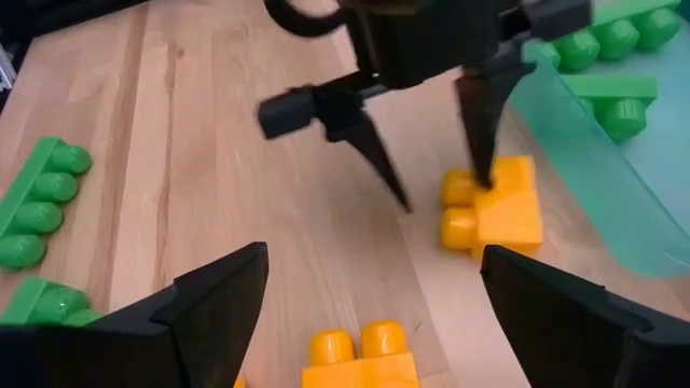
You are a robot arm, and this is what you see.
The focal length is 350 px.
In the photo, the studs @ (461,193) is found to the right of the gripper.
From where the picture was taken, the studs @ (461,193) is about 9.2 inches away.
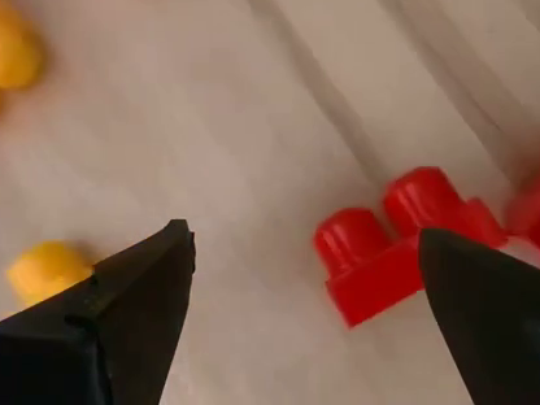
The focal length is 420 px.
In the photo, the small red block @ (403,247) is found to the right of the gripper.
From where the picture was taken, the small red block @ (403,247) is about 5.9 inches away.
